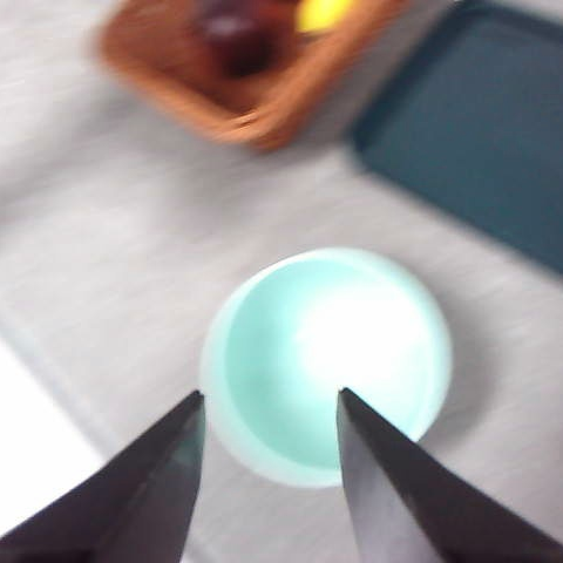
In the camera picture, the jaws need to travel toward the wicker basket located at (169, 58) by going up.
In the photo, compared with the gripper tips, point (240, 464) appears lower.
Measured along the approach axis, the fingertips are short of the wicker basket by 38.1 centimetres.
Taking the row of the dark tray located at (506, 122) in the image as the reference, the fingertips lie below it.
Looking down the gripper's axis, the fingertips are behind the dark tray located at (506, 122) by 25.0 centimetres.
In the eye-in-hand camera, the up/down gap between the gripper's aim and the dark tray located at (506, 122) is 4.3 centimetres up.
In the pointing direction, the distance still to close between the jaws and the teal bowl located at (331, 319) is 19.5 centimetres.
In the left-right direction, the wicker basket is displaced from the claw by 8.4 centimetres to the left.
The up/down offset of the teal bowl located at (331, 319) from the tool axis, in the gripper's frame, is 7.1 centimetres down.
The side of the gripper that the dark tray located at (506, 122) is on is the right.
